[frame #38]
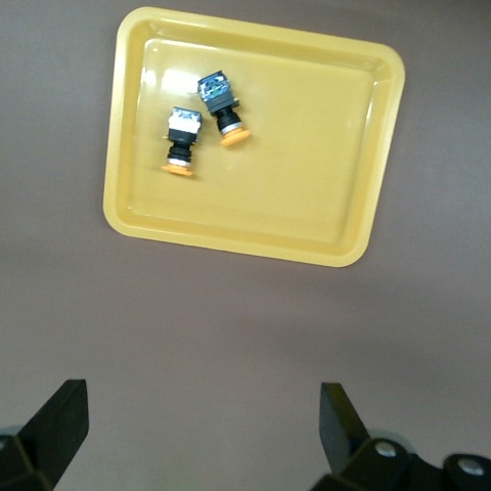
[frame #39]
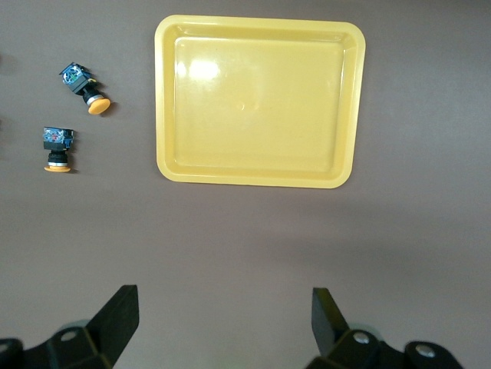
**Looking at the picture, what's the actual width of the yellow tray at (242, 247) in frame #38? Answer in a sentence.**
The width of the yellow tray at (242, 247) in frame #38 is 33.7 cm.

